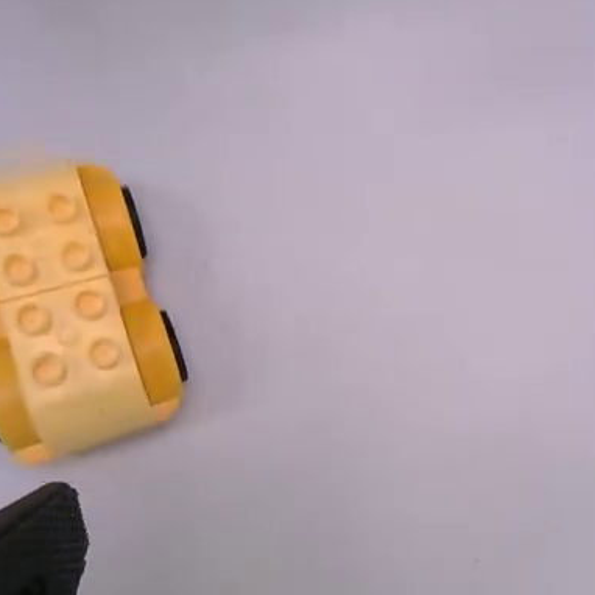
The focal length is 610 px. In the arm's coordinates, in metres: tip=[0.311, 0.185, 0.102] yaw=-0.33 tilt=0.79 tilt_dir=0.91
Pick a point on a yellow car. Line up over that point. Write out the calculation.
Yellow car: pixel (80, 369)
Spot straight below the gripper: (258, 490)
Offset right in the picture: about -0.060 m
Offset up in the picture: about 0.037 m
Picture right, in the arm's axes = (cos(yaw), sin(yaw)) = (cos(-0.33), sin(-0.33)) = (0.946, -0.324)
Picture up, in the arm's axes = (-sin(yaw), cos(yaw)) = (0.324, 0.946)
Move = offset right * picture right + offset up * picture up = -0.060 * (0.946, -0.324) + 0.037 * (0.324, 0.946) = (-0.045, 0.054) m
Goal = tip + move = (0.311, 0.185) + (-0.045, 0.054) = (0.266, 0.239) m
Length of the move = sqrt((-0.045)^2 + 0.054^2) = 0.070 m
Lined up already (within 0.02 m)? 0.070 >= 0.02, so no
